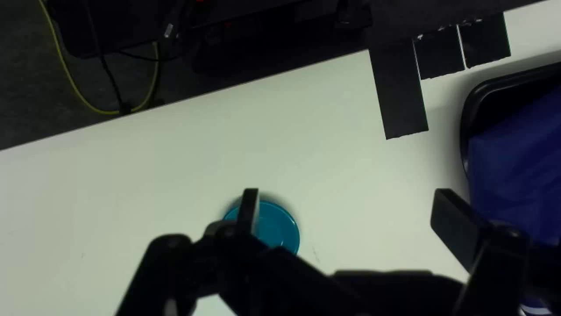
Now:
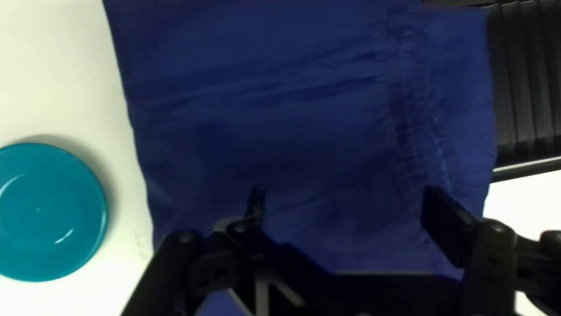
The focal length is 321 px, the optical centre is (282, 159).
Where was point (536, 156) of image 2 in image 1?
out of view
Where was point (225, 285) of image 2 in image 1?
on the gripper
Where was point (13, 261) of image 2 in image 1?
hidden
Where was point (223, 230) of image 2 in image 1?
on the gripper
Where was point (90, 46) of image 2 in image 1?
[278, 135]
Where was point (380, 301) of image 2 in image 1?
on the gripper
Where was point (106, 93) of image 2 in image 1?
[290, 162]
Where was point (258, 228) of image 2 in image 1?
on the gripper
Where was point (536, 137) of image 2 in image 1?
out of view
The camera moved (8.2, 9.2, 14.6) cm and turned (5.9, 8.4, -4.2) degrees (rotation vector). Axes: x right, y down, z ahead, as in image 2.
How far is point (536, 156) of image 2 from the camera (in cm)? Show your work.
Same point in image 1: out of view, so can't triangulate
Depth by eye ~ 26.6 cm
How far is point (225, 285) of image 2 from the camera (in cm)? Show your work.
Same point in image 1: it moves with the camera, so can't triangulate
Depth by eye ~ 11.8 cm
